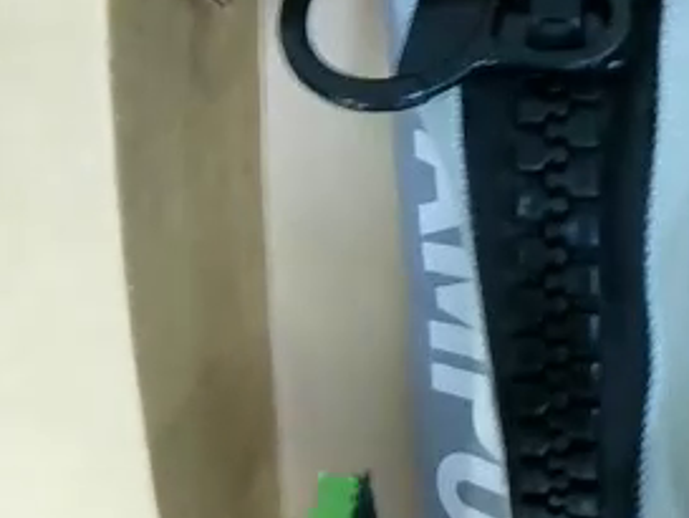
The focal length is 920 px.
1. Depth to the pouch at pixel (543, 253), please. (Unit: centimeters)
14.3 cm
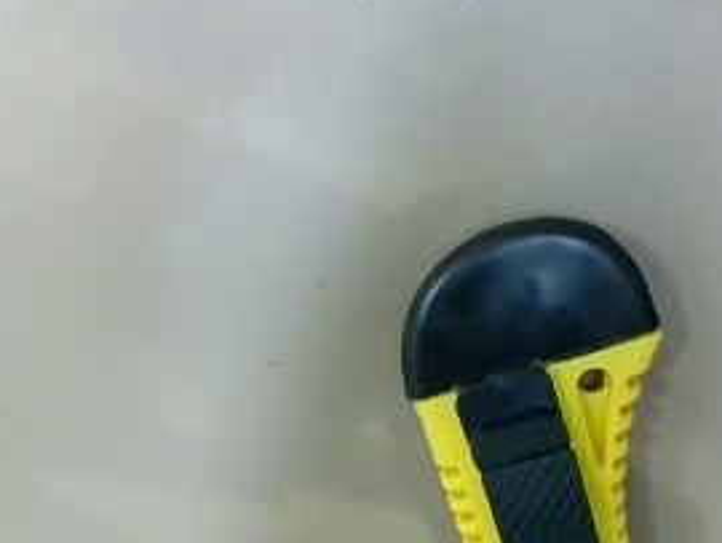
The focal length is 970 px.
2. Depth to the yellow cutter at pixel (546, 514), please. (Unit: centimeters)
13.6 cm
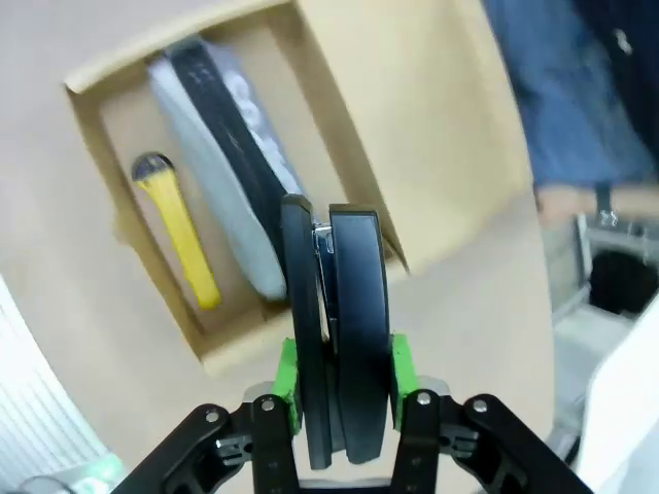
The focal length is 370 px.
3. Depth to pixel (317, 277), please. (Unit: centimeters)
13.2 cm
